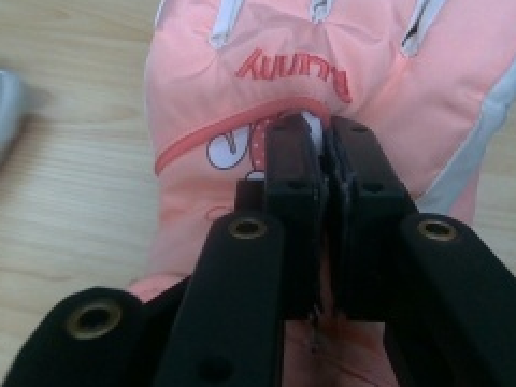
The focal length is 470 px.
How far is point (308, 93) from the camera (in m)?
0.125
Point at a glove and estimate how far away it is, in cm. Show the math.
Pixel: (308, 22)
Edge pixels: (147, 84), (506, 108)
Span in pixels = √((506 − 147)² + (108 − 84)²) = 360 px
True span ≈ 10.5 cm
Distance from the camera = focal length × true span ÷ span in pixels = 470 × 10.5 ÷ 360 = 13.7 cm
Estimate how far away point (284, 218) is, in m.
0.080
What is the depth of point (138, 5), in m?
0.309
